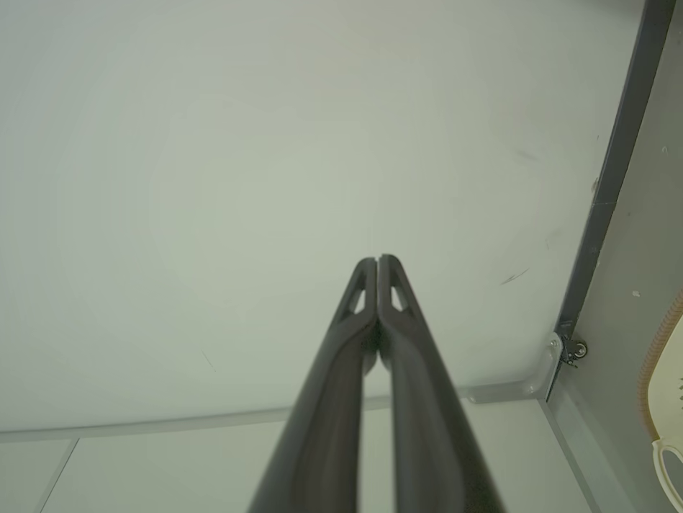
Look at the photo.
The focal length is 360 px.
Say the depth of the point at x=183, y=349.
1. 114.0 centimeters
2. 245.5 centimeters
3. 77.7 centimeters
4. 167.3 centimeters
3

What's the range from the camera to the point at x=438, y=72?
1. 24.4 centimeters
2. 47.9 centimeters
2

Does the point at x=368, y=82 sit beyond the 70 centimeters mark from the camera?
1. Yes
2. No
2

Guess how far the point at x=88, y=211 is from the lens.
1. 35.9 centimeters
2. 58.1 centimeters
2

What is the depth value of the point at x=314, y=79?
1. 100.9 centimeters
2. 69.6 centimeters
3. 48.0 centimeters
3

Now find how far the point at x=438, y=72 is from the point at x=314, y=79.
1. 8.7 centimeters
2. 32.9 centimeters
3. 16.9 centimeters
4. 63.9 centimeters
3

